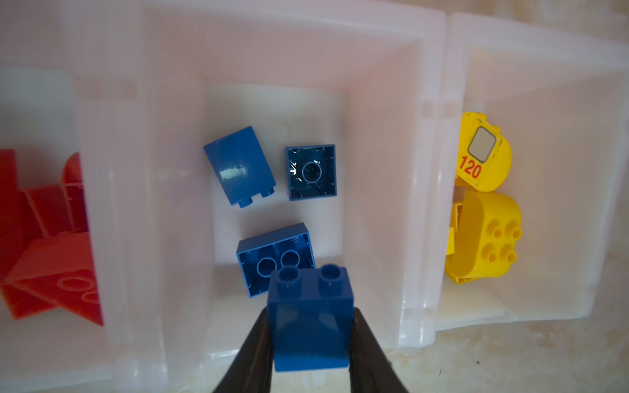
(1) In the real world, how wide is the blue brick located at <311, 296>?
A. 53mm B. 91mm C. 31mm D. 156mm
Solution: C
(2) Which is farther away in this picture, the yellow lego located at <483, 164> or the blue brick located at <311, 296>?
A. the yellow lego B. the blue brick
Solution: A
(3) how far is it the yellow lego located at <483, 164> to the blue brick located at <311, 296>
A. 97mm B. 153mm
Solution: B
